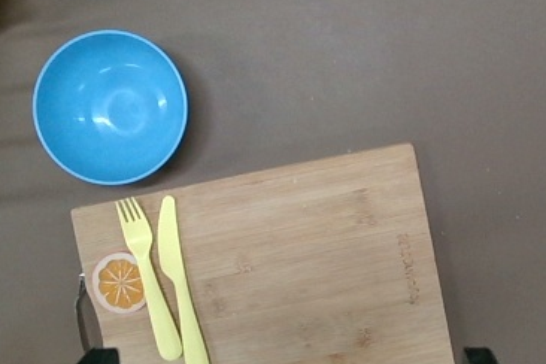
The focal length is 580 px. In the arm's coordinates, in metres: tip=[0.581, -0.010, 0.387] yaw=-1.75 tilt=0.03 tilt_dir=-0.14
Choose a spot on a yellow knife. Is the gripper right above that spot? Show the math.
Yellow knife: at (184, 282)
Spot straight below the gripper: (319, 186)
Offset right in the picture: about -0.128 m
Offset up in the picture: about -0.089 m
Picture right, in the arm's axes = (cos(yaw), sin(yaw)) = (cos(-1.75), sin(-1.75)) = (-0.178, -0.984)
Picture up, in the arm's axes = (-sin(yaw), cos(yaw)) = (0.984, -0.178)
Move = offset right * picture right + offset up * picture up = -0.128 * (-0.178, -0.984) + (-0.089) * (0.984, -0.178) = (-0.065, 0.142) m
New position = tip + move = (0.581, -0.010) + (-0.065, 0.142) = (0.516, 0.132) m
Length of the move = sqrt((-0.065)^2 + 0.142^2) = 0.156 m
Lined up (within 0.02 m)? 0.156 >= 0.02, so no
